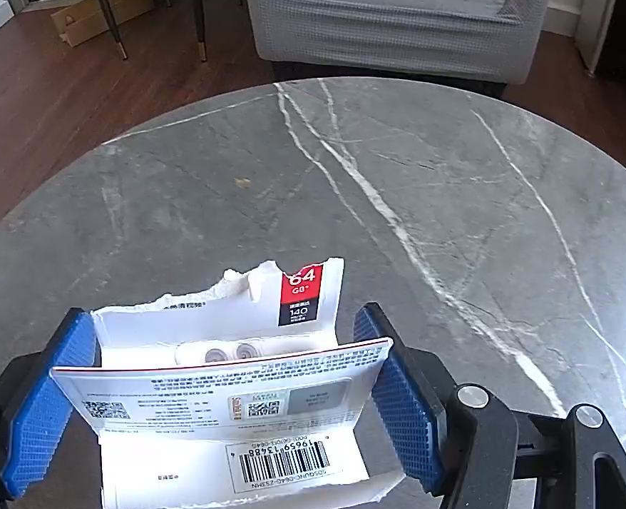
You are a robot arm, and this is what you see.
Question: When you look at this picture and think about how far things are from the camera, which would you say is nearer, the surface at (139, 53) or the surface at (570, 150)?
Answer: surface at (570, 150)

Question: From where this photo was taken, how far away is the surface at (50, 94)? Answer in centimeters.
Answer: 115.0

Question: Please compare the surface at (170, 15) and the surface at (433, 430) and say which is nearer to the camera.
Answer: surface at (433, 430)

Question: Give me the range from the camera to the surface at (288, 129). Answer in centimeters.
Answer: 25.1

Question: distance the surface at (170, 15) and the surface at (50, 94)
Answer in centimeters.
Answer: 55.4

